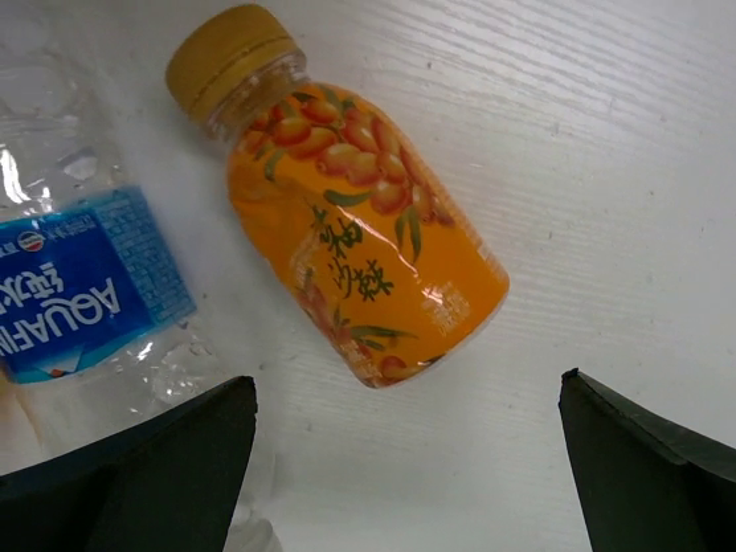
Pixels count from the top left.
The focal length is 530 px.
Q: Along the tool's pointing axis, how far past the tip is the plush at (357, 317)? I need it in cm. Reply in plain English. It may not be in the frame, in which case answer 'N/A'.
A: N/A
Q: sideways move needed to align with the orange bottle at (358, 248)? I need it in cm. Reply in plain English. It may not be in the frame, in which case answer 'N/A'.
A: The lateral offset of the orange bottle at (358, 248) from the gripper fingertips is 1.3 centimetres left.
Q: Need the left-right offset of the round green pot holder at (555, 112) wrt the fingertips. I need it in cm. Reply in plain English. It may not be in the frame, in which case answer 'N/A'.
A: N/A
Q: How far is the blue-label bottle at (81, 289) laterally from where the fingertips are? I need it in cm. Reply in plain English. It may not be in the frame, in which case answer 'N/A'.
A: The lateral move that lines the hand up with the blue-label bottle at (81, 289) is 8.9 centimetres left.
